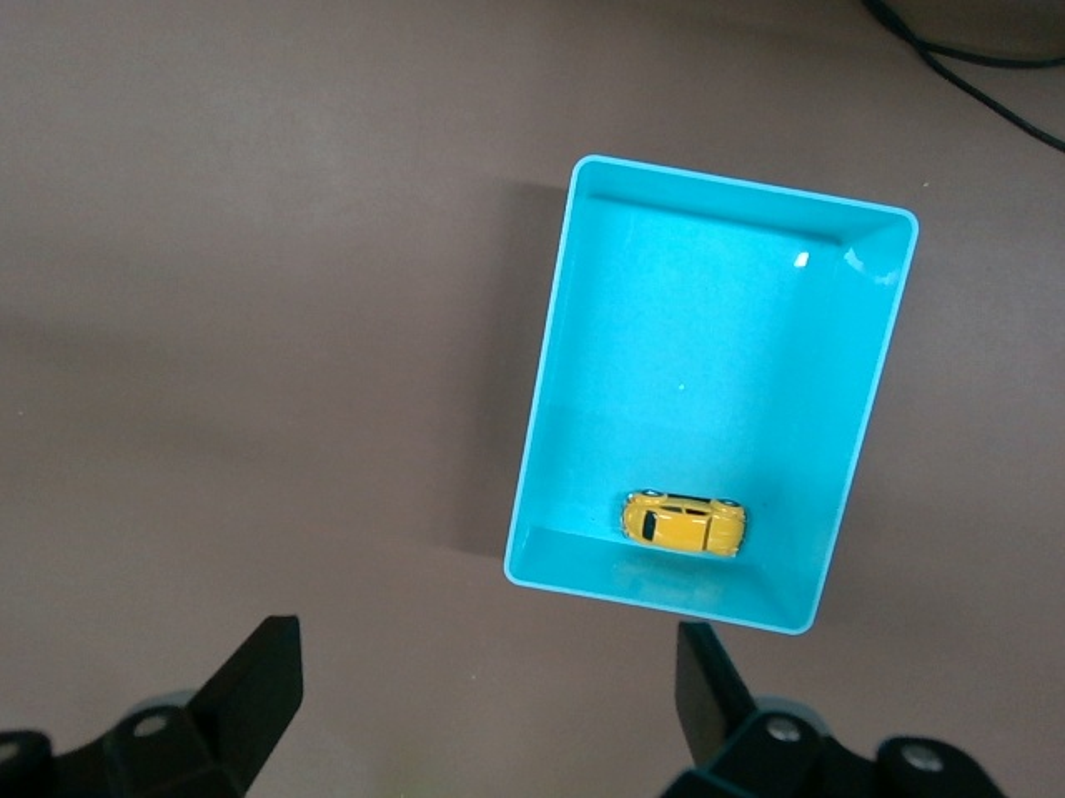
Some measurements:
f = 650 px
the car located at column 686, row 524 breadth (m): 0.05
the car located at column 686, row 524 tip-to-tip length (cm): 10
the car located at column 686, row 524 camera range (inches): 21
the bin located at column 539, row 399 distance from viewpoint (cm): 45
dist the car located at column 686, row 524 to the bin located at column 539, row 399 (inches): 7
